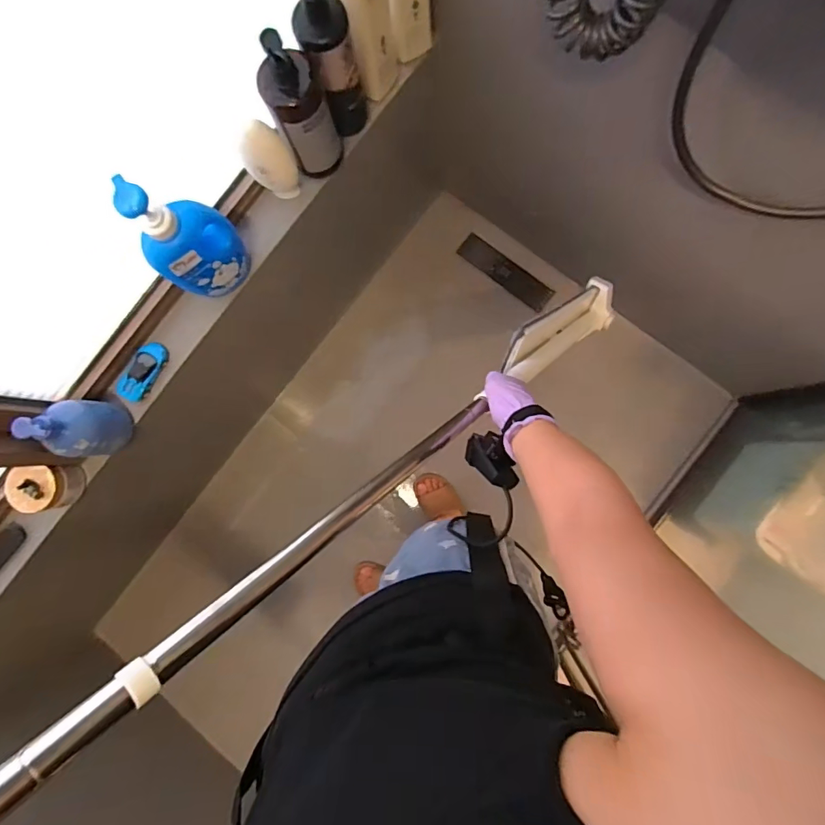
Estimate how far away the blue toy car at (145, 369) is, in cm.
85.6
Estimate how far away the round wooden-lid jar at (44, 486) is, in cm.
82.5
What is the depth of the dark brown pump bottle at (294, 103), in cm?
74.0
